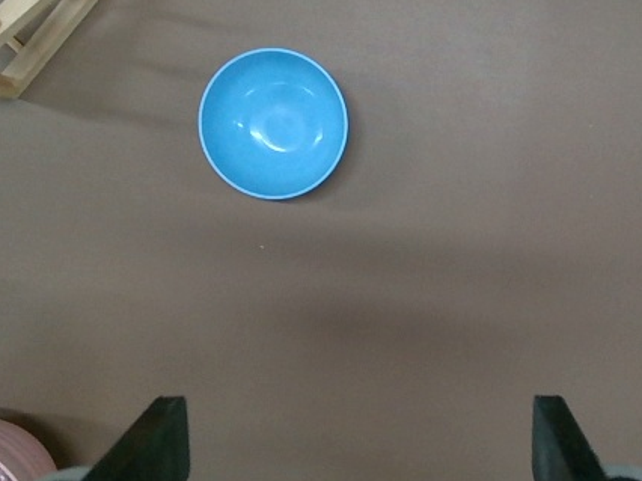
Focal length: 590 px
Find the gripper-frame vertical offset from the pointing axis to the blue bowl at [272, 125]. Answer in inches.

3.4 inches up

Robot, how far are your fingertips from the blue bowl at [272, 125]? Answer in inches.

approximately 16.9 inches

